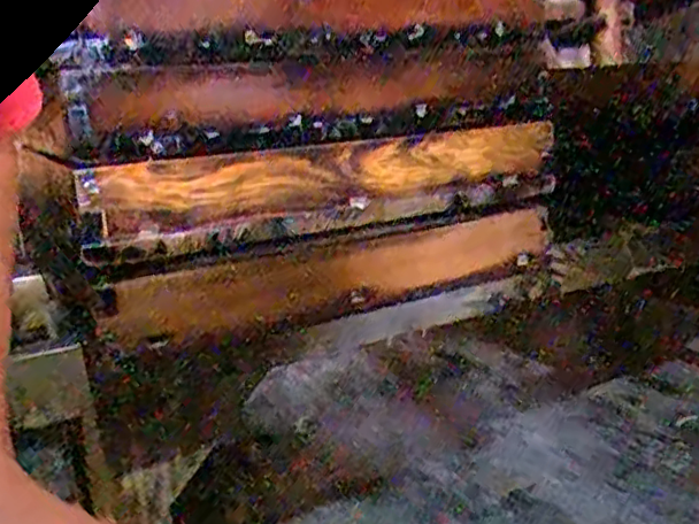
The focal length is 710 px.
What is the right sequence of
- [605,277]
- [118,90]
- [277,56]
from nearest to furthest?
[118,90], [277,56], [605,277]

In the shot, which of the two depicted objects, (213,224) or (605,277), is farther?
(605,277)

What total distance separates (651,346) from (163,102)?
0.684 meters

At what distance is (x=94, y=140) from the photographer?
613 mm

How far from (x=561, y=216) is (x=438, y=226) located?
19.1 centimetres

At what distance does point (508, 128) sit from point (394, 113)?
14.2 centimetres

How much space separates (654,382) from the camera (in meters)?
0.940

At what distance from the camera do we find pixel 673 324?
900 mm

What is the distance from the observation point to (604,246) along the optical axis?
893 mm

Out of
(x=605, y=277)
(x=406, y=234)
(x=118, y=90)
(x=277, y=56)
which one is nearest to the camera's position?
(x=118, y=90)

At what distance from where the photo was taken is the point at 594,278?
0.929 meters

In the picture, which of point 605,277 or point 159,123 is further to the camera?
point 605,277

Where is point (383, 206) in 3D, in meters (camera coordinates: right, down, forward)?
(0.036, -0.060, 0.757)

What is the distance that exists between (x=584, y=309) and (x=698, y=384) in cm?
17.0

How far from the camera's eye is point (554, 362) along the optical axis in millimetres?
1001

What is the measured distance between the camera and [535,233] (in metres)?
0.904

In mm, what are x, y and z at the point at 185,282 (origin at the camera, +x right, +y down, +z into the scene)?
(-155, 19, 669)

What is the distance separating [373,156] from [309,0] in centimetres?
16.7

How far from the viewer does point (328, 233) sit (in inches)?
28.95

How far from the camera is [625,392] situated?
970 mm

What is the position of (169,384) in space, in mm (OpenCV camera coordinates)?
(-170, 116, 666)

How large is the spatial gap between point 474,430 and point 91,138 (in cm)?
67.6
